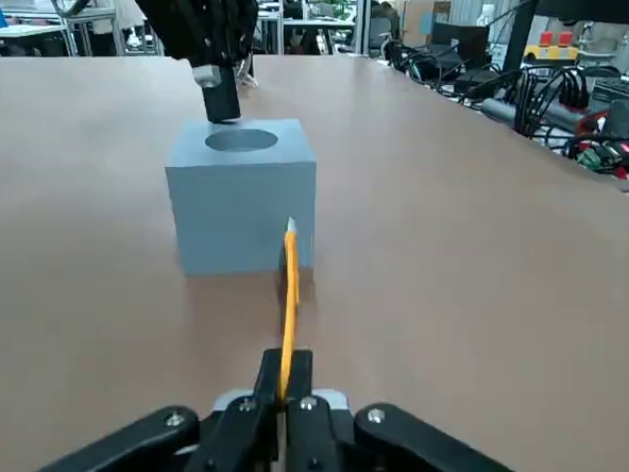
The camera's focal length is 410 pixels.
Question: What is the distance between the camera and pixel [379, 448]?
Answer: 10.0 cm

Question: What's the camera depth reading for pixel [615, 465]?
Answer: 16.9 cm

Question: Ranking pixel [3, 452] and pixel [222, 353] by distance from the camera, which comes out farther?
Answer: pixel [222, 353]

